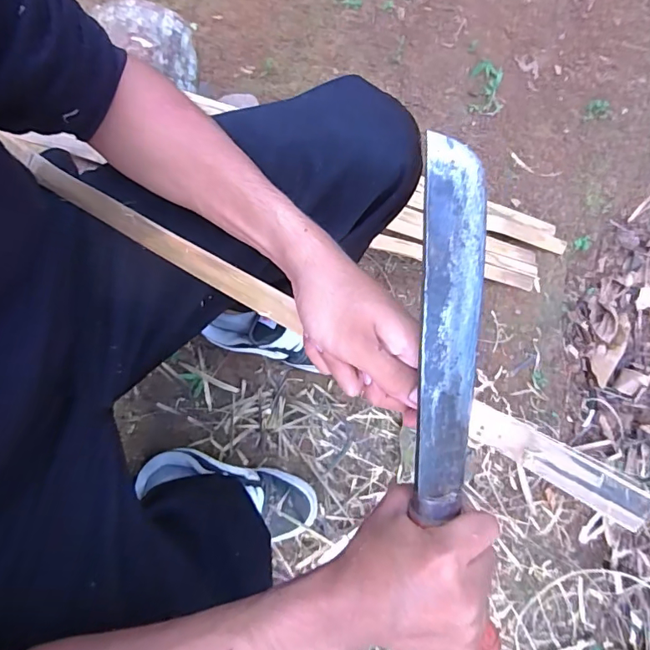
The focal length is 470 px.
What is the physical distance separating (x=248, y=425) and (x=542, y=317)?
1.831ft

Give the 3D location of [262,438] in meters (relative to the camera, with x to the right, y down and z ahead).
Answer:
(-0.105, 0.184, 0.792)

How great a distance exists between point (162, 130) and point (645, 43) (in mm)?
1059

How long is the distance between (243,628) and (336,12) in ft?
3.505

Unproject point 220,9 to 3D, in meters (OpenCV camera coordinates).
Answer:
(-0.230, -0.689, 0.958)

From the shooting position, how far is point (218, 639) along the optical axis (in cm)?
30.7

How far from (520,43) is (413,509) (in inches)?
39.04

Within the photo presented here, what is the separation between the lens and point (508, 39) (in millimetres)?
941

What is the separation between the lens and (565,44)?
93.8 centimetres

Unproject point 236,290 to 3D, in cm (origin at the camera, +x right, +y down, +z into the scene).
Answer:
(-6.9, -2.7, 35.6)

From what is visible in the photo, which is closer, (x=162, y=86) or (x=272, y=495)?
(x=162, y=86)

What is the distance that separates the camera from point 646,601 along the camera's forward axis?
842 mm

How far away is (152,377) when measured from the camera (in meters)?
0.799

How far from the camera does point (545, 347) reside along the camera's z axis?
2.863 ft

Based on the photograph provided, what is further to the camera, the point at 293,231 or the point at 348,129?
the point at 348,129

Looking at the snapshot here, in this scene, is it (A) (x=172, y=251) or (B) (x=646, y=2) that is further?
(B) (x=646, y=2)

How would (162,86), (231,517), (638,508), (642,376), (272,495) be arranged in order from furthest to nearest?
(642,376) → (272,495) → (231,517) → (162,86) → (638,508)

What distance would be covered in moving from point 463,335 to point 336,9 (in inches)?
37.37

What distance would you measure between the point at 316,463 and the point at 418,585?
0.510 meters

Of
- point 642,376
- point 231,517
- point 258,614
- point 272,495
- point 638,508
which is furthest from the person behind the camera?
point 642,376

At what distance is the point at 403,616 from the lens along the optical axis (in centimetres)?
29.5

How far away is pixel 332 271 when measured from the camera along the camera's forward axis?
0.307m

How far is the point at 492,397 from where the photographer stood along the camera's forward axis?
0.825 metres
